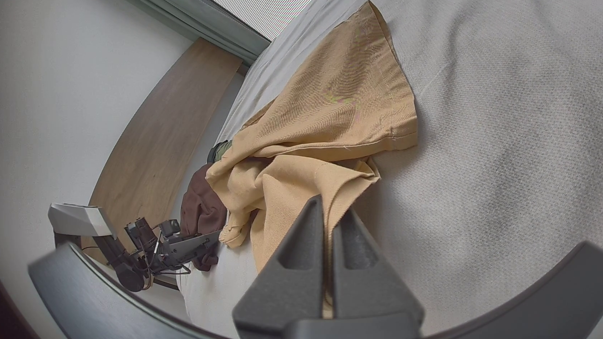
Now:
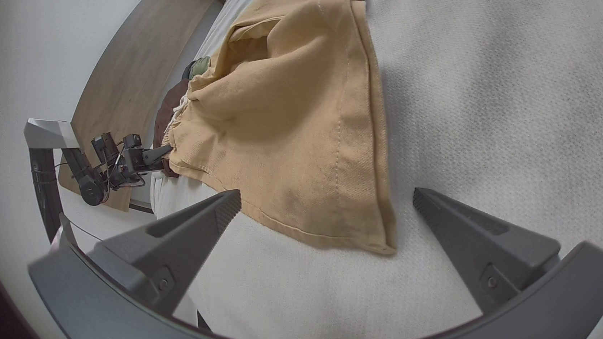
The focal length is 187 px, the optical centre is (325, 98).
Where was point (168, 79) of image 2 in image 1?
[193, 155]
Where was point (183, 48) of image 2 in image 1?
[207, 123]
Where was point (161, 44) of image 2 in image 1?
[185, 119]
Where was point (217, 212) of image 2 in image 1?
on the gripper
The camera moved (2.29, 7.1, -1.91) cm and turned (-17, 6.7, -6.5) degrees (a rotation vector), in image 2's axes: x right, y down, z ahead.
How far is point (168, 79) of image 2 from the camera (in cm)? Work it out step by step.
Same point in image 1: (193, 155)
Lens distortion: too large to triangulate
Estimated depth ≈ 81.8 cm
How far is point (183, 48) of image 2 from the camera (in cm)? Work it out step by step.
Same point in image 1: (207, 123)
Lens distortion: too large to triangulate
Estimated depth ≈ 89.8 cm
